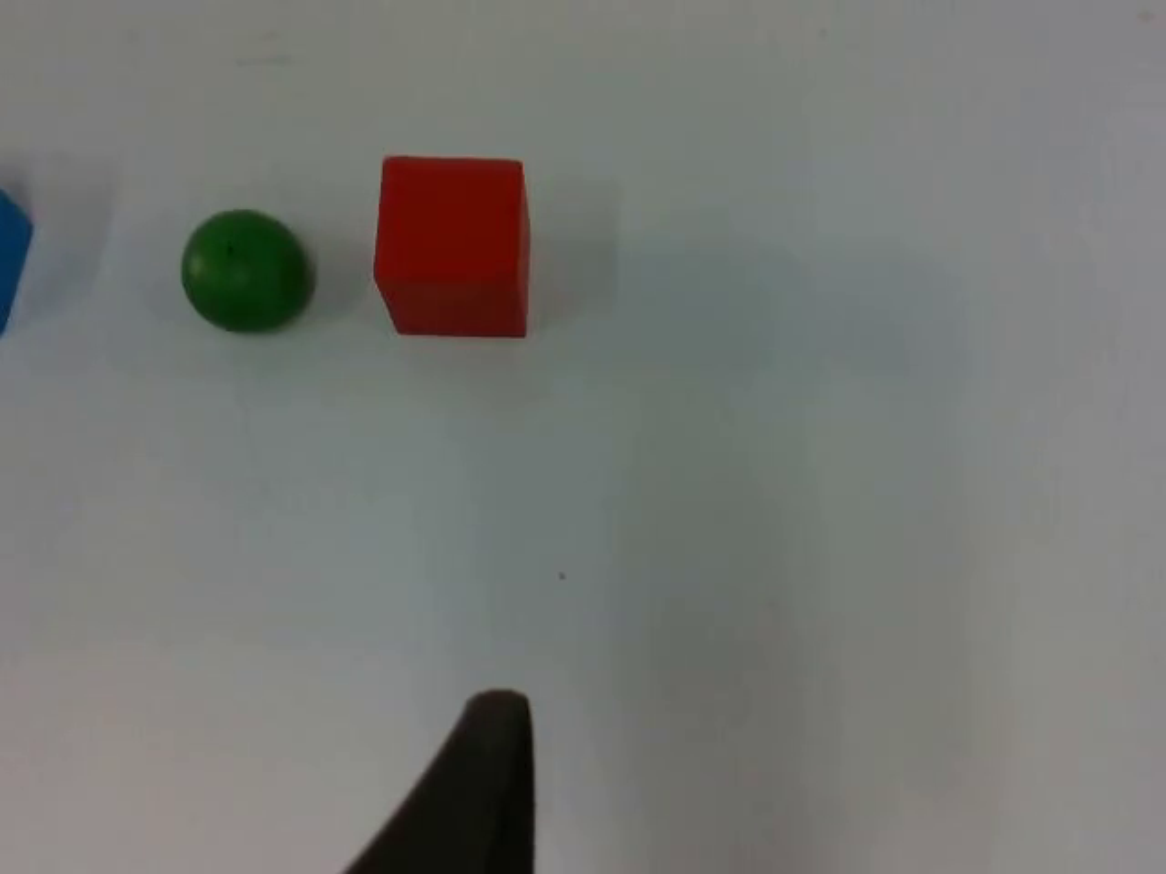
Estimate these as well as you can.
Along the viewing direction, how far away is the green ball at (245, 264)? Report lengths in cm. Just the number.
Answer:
38.8
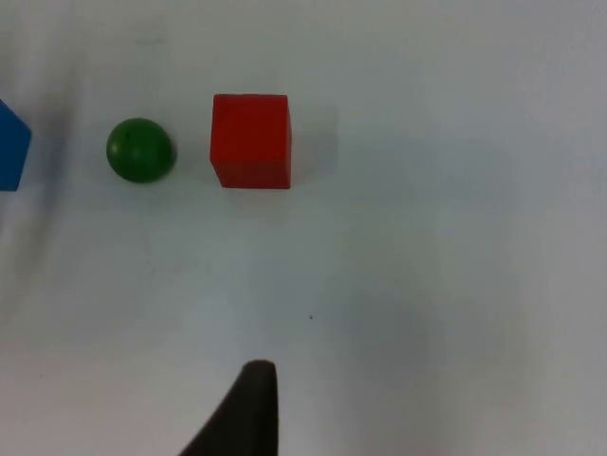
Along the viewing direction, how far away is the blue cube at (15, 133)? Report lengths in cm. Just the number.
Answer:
40.8
